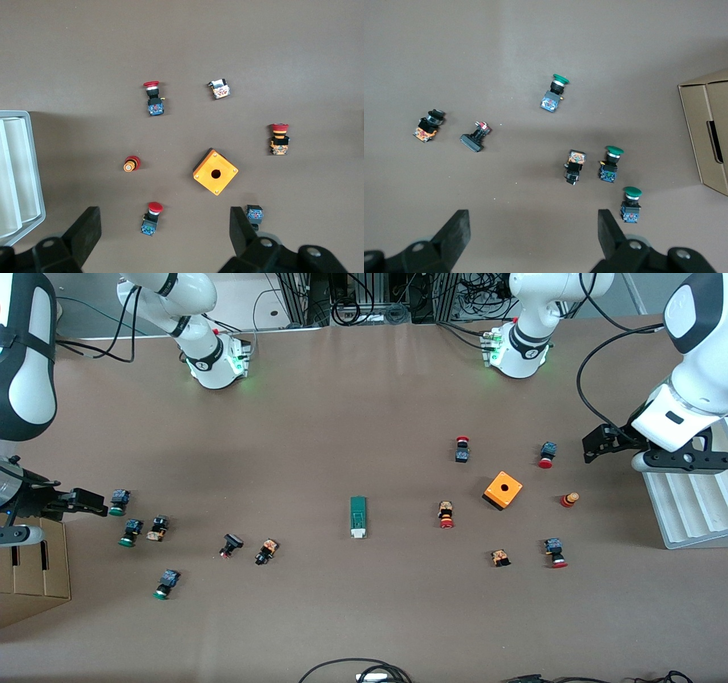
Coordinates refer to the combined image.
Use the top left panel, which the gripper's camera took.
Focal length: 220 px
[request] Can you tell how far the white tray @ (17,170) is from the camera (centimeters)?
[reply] 49.9 centimeters
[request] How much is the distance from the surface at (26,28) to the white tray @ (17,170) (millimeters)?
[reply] 332 millimeters
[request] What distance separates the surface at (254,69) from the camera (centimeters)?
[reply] 52.7 centimeters
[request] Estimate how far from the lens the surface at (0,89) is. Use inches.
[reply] 20.9 inches
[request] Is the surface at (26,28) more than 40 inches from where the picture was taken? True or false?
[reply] False
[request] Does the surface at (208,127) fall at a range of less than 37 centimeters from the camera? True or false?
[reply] False
